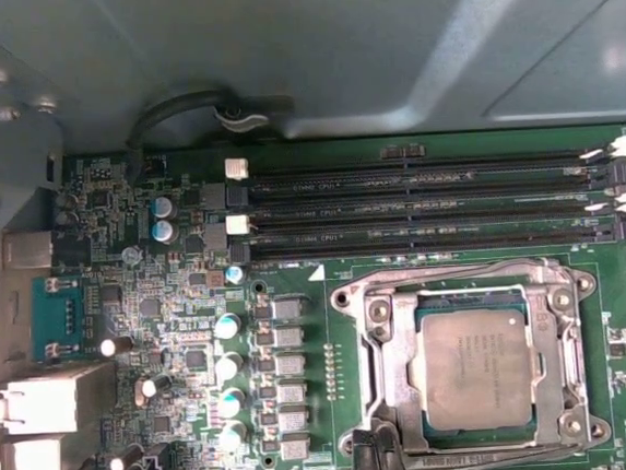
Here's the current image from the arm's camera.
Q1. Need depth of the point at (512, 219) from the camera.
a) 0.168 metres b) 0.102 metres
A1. a)

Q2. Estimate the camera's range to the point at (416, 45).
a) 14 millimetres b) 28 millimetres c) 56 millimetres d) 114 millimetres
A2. d)

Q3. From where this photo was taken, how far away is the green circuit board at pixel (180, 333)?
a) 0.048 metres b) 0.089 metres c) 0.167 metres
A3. c)

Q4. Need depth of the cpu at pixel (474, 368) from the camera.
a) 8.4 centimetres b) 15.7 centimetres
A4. b)

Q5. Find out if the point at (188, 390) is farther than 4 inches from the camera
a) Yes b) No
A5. a)

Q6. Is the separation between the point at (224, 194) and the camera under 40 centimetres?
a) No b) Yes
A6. b)

